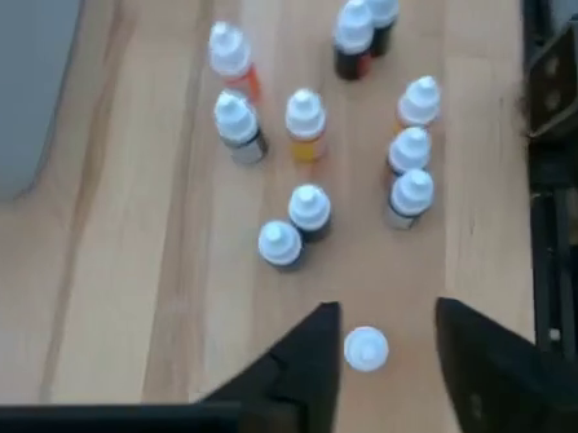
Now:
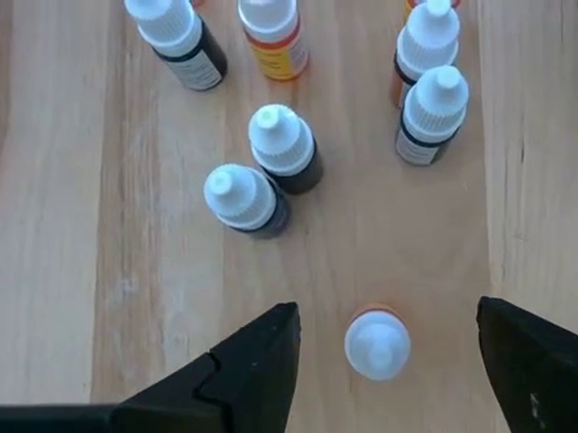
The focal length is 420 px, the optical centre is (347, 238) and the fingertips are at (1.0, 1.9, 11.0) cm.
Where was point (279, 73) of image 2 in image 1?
[305, 157]
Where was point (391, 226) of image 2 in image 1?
[377, 271]
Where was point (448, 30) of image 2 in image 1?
[422, 148]
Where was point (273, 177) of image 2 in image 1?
[300, 230]
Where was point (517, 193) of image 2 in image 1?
[467, 253]
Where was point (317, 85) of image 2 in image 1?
[330, 167]
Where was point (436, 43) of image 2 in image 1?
[415, 155]
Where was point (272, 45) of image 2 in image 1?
[303, 142]
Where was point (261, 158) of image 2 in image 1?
[295, 217]
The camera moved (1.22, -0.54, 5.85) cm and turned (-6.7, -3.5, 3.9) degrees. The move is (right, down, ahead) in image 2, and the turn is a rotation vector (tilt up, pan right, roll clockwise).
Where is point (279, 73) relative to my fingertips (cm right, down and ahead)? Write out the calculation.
Same point in image 1: (305, 157)
Lens distortion: small
Corrected for the turn = (305, 157) rotated by (6.7, 3.5, -3.9) degrees = (323, 107)
Disparity in x = 323 - 279 = 44 px
Pixels from centre = 323 - 347 = -24 px
Depth = (focal length * move right - pixels from centre * move ahead) / disparity = (420 * 1.22 - (-24) * 5.85) / 44 = (512.4 - (-140.4)) / 44 = 652.8 / 44 = 14.8 cm
Right of the camera = (x - centre x) * depth / focal length = (279 - 347) * 14.8 / 420 = -2.4 cm
Down from the camera = (y - centre y) * depth / focal length = (73 - 238) * 14.8 / 420 = -5.8 cm
Offset = (right, down, depth) - fingertips = (-2.4, -5.8, 14.8) - (1.0, 1.9, 11.0) = (-3.4, -7.7, 3.8) cm
Is that point where the fingertips would close? no
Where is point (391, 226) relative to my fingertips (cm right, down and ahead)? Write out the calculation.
Same point in image 1: (377, 271)
Lens distortion: small
Corrected for the turn = (377, 271) rotated by (6.7, 3.5, -3.9) degrees = (403, 219)
Disparity in x = 403 - 391 = 12 px
Pixels from centre = 403 - 347 = 56 px
Depth = (focal length * move right - pixels from centre * move ahead) / disparity = (420 * 1.22 - 56 * 5.85) / 12 = (512.4 - 327.6) / 12 = 184.8 / 12 = 15.4 cm
Right of the camera = (x - centre x) * depth / focal length = (391 - 347) * 15.4 / 420 = 1.6 cm
Down from the camera = (y - centre y) * depth / focal length = (226 - 238) * 15.4 / 420 = -0.4 cm
Offset = (right, down, depth) - fingertips = (1.6, -0.4, 15.4) - (1.0, 1.9, 11.0) = (0.6, -2.3, 4.4) cm
Is that point where the fingertips would close? no
